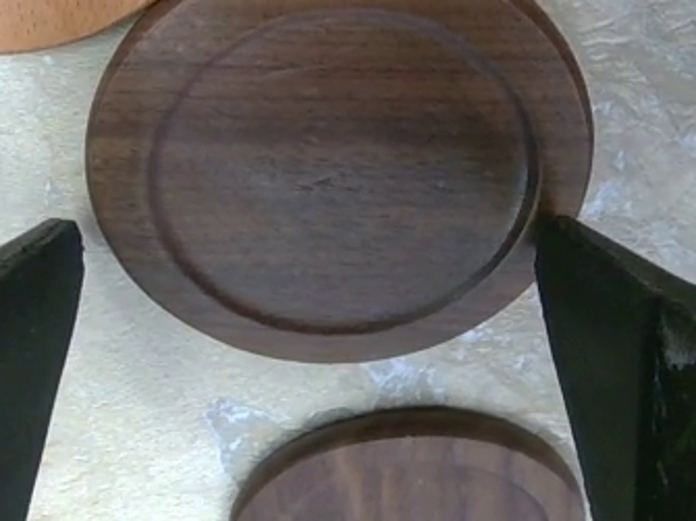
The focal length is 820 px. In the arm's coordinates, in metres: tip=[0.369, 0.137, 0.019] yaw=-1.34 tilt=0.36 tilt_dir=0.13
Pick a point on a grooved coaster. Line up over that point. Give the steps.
Grooved coaster: pixel (333, 133)
Where the gripper would land: (306, 225)
Gap right in the image ≈ 0.006 m
Gap up in the image ≈ 0.019 m
Image right, in the arm's axes = (cos(yaw), sin(yaw)) = (cos(-1.34), sin(-1.34)) = (0.229, -0.973)
Image up, in the arm's axes = (-sin(yaw), cos(yaw)) = (0.973, 0.229)
Move = gap right × image right + gap up × image up = 0.006 × (0.229, -0.973) + 0.019 × (0.973, 0.229) = (0.020, -0.001) m
Target = tip + move = (0.369, 0.137) + (0.020, -0.001) = (0.389, 0.136) m
Distance to move = √(0.020² + (-0.001)²) = 0.02002 m
Already lined up (within 0.02 m)? 0.02002 ≥ 0.02, so no
